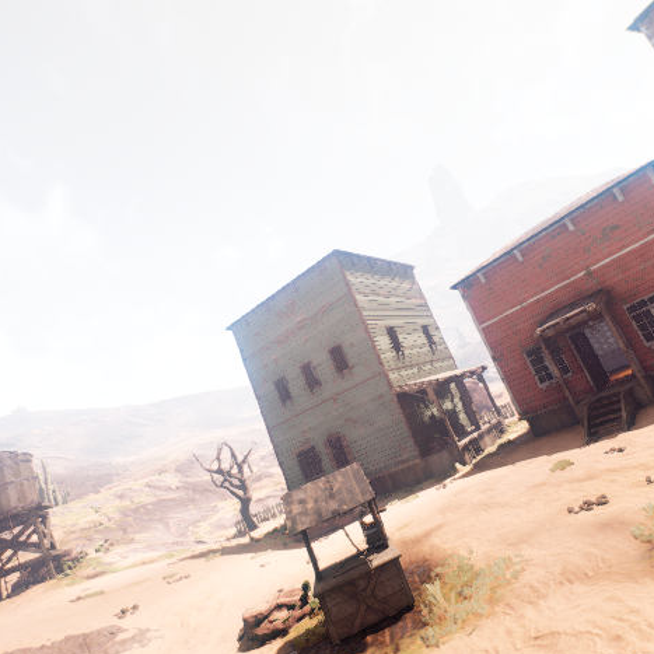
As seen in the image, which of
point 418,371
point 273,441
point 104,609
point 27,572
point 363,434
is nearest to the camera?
point 104,609

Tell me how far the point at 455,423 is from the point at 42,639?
17629 mm

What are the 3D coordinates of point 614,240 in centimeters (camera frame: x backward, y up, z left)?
(-1456, 298, -992)

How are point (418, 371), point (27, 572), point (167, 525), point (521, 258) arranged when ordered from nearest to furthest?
point (521, 258) < point (418, 371) < point (27, 572) < point (167, 525)

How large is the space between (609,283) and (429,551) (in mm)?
11295

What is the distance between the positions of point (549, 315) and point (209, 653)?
14.3 m

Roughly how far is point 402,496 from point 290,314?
10.4 metres

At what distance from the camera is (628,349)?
14.5m

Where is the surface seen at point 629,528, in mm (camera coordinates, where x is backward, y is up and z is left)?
(-6125, -2927, -4396)

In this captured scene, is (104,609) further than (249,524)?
No

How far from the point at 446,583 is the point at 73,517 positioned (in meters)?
40.2

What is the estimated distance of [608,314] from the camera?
13.4 meters

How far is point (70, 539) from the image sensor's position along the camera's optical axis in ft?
111

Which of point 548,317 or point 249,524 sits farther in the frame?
point 249,524

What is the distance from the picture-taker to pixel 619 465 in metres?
9.07

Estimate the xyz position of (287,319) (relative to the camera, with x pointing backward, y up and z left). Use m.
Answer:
(-23.25, 0.35, 1.90)

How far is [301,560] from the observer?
1409 cm

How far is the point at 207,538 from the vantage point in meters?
35.0

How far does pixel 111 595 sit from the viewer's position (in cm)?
1619

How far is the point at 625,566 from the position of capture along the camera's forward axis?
523 cm

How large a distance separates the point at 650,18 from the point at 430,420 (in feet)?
55.2

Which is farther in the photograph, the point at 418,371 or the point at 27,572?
the point at 27,572

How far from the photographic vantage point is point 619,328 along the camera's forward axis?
14.7m
